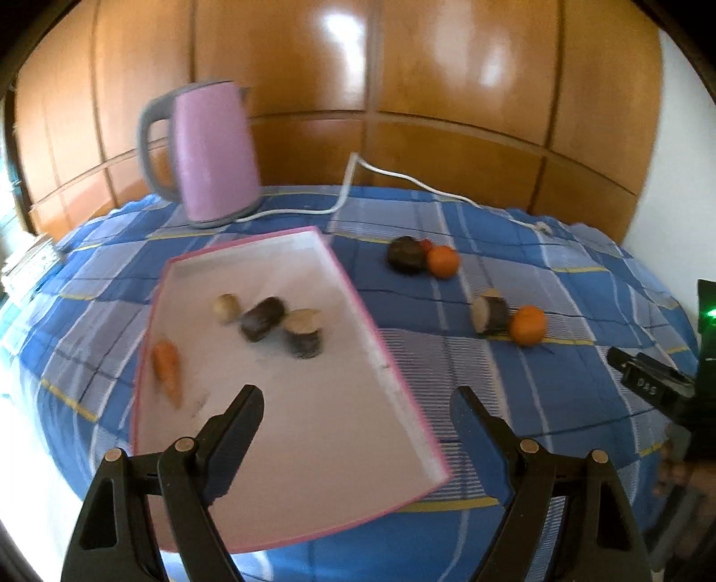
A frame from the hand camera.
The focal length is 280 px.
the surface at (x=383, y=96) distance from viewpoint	40.3 cm
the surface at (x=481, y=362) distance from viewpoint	22.7 cm
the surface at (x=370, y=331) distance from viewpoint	20.7 cm
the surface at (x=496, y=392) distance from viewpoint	20.2 cm
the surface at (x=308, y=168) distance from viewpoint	51.7 cm
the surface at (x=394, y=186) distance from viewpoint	52.4 cm
